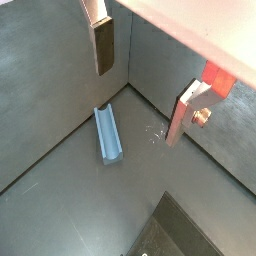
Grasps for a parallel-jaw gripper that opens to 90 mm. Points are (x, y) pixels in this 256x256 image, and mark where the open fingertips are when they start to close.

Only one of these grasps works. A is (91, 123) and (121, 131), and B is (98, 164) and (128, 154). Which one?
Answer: A

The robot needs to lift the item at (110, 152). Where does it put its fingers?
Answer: [[93, 138], [120, 130]]

